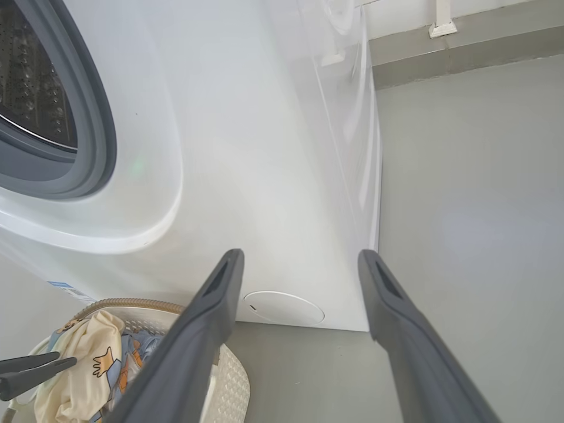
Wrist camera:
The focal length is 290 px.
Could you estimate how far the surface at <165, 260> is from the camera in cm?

~32.7 cm

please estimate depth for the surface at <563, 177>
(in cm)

~41.8 cm

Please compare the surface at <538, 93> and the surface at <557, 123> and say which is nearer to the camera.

the surface at <557, 123>

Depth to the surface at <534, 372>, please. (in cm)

~27.7 cm

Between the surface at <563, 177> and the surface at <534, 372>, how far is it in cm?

~31.3 cm

